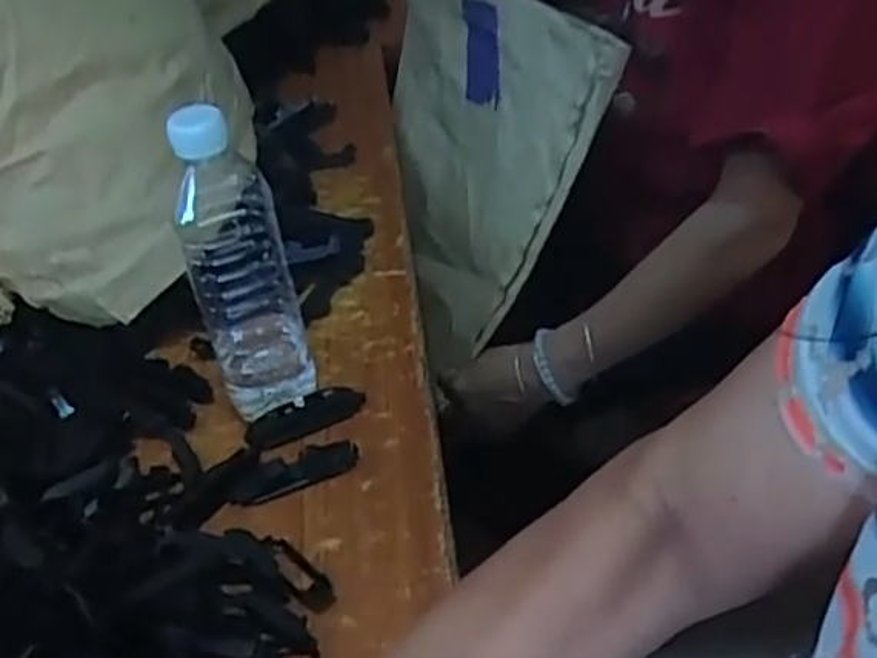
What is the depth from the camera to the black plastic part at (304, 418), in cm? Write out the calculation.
Opposite edges: (246, 442), (362, 392)
True size parallel to the image plane ≈ 8.5 cm
Size in pixels = √((362 - 246)² + (442 - 392)²) = 126 px
Focal length ≈ 880 px
Distance = focal length · true size / size in pixels = 880 · 8.5 / 126 = 59.4 cm
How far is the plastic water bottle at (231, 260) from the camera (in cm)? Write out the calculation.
Opposite edges: (196, 102), (274, 409)
True size parallel to the image plane ≈ 20.0 cm
Size in pixels = √((274 - 196)² + (409 - 102)²) = 317 px
Distance = focal length · true size / size in pixels = 880 · 20.0 / 317 = 55.5 cm
